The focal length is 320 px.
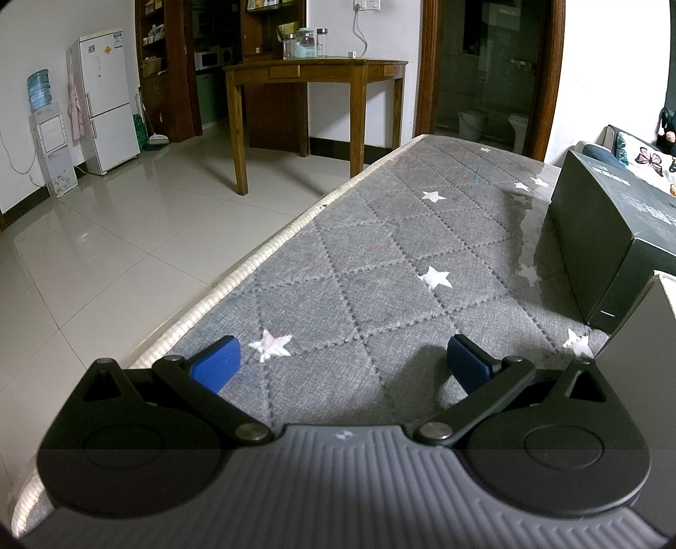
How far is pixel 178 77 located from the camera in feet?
8.144

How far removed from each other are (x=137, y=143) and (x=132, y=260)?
200.8 cm

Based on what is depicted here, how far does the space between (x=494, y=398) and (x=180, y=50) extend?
3.581m

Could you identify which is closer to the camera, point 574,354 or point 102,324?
point 574,354

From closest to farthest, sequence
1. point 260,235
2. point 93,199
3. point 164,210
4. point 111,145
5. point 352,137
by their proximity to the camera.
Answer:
1. point 352,137
2. point 260,235
3. point 164,210
4. point 93,199
5. point 111,145

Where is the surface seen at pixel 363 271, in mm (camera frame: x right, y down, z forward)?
(12, 3, 210)

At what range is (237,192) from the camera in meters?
1.815

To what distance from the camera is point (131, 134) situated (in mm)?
2381

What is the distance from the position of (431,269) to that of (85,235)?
6.896 feet

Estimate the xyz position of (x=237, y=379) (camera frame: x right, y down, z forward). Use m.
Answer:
(-0.053, 0.056, 0.143)

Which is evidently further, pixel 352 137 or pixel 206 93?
pixel 206 93

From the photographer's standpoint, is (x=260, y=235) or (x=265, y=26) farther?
(x=265, y=26)

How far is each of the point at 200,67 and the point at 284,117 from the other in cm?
182.5

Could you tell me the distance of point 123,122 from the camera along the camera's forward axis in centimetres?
225.3

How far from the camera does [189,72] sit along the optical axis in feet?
8.344

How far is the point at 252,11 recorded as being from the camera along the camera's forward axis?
183.0 cm

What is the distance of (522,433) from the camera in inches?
2.01

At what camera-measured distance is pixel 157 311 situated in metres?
1.034

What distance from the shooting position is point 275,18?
6.377 ft

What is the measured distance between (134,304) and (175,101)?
101.83 inches

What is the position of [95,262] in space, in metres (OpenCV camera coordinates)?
(-1.291, -0.023, 1.263)

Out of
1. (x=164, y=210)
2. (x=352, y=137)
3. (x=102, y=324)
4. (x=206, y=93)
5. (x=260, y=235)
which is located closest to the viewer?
(x=102, y=324)

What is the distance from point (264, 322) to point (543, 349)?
0.534 ft
